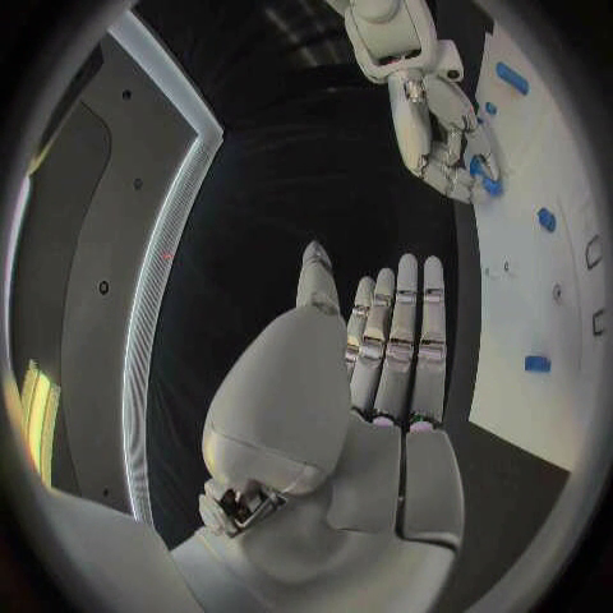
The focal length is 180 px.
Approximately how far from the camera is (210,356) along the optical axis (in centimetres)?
76.8

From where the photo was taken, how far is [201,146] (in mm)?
1172

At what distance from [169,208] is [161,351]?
90.6cm

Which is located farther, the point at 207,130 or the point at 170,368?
the point at 207,130

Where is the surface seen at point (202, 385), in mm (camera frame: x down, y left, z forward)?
(318, 531, 747)

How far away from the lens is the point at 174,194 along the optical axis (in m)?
1.078

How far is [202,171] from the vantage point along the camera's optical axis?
120.3 centimetres

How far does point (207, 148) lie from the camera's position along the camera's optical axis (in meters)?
1.208

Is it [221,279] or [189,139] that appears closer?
[221,279]

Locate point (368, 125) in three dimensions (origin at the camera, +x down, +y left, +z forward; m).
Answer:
(-0.871, -0.366, 0.792)

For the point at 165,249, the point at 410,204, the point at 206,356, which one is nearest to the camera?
the point at 410,204

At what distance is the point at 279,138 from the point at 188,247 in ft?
2.887

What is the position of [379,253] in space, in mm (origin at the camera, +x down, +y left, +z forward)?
(-163, -278, 625)

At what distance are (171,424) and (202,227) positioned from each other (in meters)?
1.039

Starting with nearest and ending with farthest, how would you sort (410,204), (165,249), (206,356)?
(410,204), (206,356), (165,249)

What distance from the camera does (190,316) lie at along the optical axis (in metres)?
0.871

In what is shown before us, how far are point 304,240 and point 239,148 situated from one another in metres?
1.026

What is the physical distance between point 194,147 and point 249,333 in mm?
1540

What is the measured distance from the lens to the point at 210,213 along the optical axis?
3.353ft

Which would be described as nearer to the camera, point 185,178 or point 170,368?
point 170,368

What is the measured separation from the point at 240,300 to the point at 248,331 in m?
0.130

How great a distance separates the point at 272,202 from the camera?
85.1cm

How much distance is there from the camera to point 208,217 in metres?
1.017
